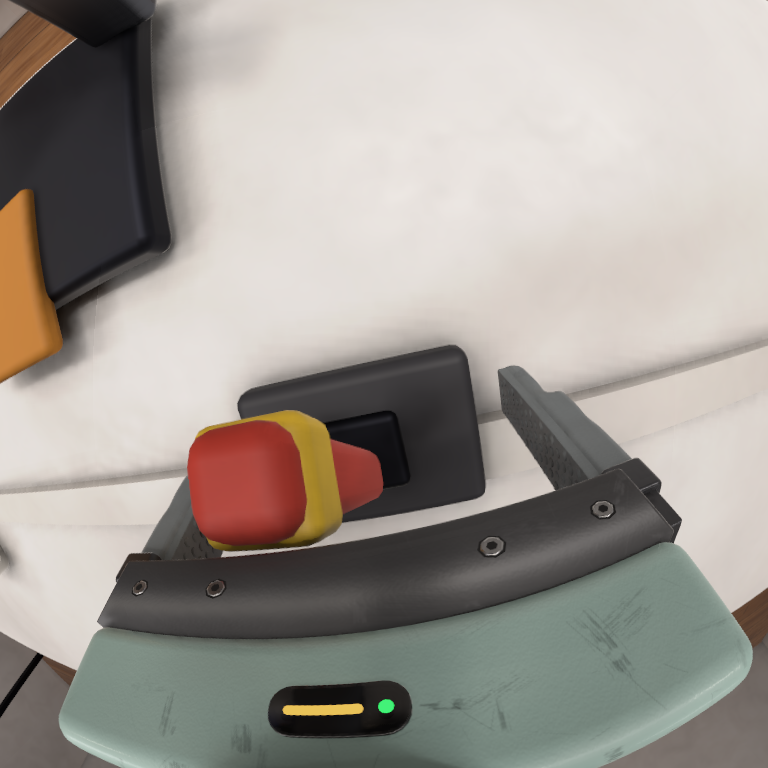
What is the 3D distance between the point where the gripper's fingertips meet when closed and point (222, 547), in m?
0.088

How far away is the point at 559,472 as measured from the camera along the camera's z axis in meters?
0.097

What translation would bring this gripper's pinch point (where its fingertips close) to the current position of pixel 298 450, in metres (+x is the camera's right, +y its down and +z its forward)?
(-0.011, -0.002, -0.079)

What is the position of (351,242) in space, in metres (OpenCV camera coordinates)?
(-0.019, -0.082, 0.204)

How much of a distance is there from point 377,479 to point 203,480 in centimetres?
10.7

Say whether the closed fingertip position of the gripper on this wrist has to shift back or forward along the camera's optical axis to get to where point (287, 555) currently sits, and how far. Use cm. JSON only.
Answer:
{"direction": "back", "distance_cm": 8.9}

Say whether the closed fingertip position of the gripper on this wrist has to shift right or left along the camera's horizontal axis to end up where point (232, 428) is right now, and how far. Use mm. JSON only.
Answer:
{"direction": "left", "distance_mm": 24}

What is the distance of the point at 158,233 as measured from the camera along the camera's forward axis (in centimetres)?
18.1

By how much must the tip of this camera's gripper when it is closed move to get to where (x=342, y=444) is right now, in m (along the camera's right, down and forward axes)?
(-0.008, 0.005, -0.028)

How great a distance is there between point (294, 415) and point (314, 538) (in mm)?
26

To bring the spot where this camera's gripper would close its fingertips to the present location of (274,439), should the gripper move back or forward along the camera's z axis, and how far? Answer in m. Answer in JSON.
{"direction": "back", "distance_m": 0.083}

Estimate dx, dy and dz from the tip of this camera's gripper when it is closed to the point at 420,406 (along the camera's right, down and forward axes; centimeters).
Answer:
(2.6, -0.3, 5.3)

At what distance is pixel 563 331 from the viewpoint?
0.215 m

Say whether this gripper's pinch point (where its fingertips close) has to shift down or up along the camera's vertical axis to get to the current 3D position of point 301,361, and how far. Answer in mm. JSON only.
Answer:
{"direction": "up", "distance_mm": 30}

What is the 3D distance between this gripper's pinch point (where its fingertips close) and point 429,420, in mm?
63

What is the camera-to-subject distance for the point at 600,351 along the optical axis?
8.55 inches

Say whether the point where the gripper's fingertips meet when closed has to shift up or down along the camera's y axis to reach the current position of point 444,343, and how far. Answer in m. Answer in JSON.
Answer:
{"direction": "up", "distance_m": 0.040}

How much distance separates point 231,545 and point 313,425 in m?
0.033

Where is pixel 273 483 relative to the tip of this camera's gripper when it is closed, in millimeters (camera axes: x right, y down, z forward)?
(-14, 3, -87)

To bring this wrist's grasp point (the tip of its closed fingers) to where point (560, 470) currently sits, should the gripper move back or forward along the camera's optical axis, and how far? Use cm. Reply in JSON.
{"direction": "back", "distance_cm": 5.6}
